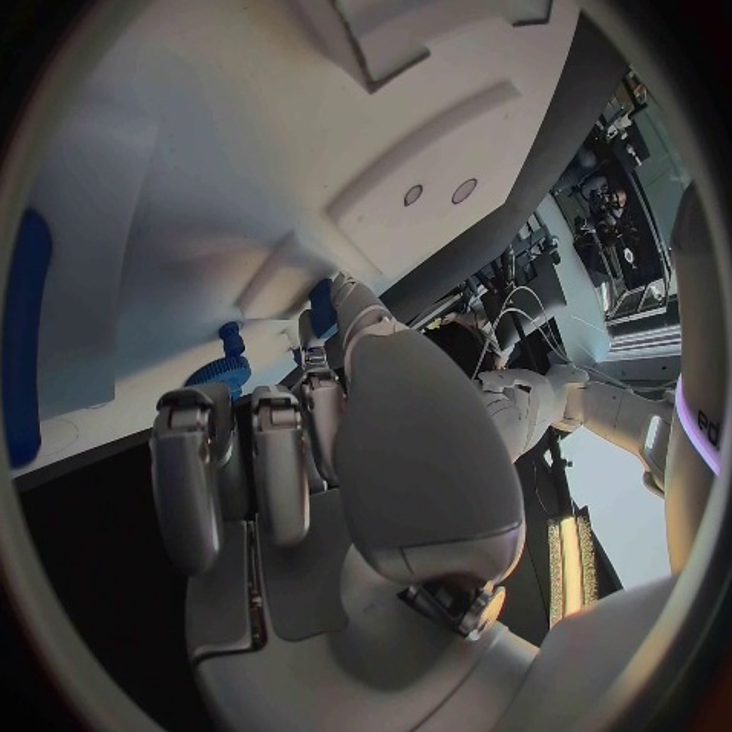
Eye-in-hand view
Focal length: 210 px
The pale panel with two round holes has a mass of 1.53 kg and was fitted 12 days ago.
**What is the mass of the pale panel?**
1.53 kg

**How far back from the lens is the blue gear located at (222, 374)?**
Approx. 5.4 in.

**Measured from the camera, is the spot at pixel (340, 242) farther than the spot at pixel (251, 212)?**
Yes.

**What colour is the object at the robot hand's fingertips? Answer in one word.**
Blue

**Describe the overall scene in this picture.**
A grey robot hand with jointed fingers reaches toward a pale surface with blue parts on and near it, seen through a round wide-angle lens. Another robot arm is visible to the right, with cables and equipment in the background.

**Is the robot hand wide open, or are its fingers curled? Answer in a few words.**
Its fingers are curled

